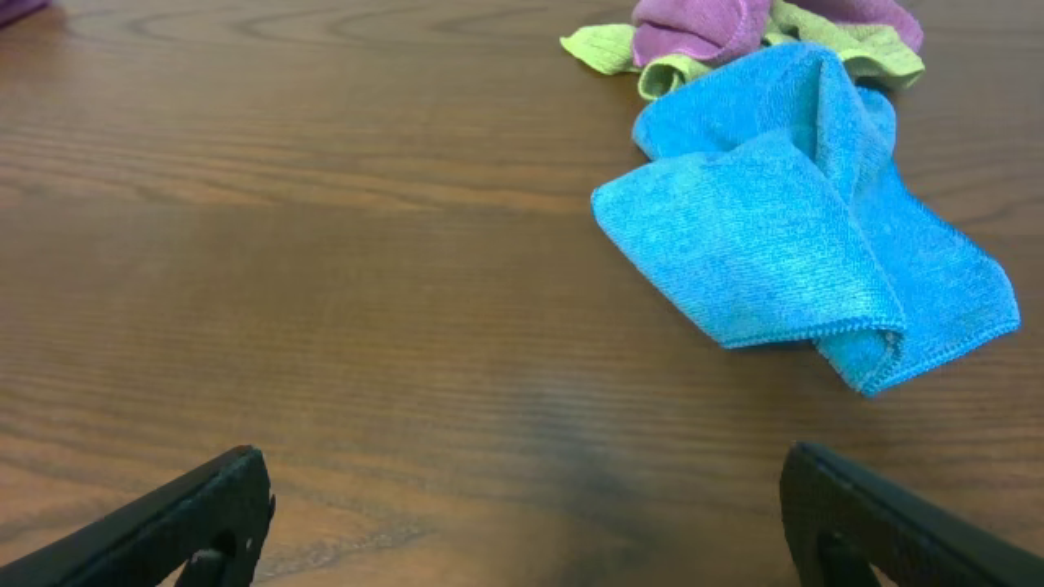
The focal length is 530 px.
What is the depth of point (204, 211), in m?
0.33
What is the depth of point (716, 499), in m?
0.21
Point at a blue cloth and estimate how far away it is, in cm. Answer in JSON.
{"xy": [770, 222], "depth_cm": 23.4}
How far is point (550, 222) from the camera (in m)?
0.31
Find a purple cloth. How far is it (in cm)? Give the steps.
Pixel: (705, 30)
Opposite edges: (637, 33), (762, 33)
Apparent size = 762 - 637 = 125 px
Physical size ≈ 8.3 cm
Distance = focal length · physical size / apparent size = 530 · 8.3 / 125 = 35.2 cm
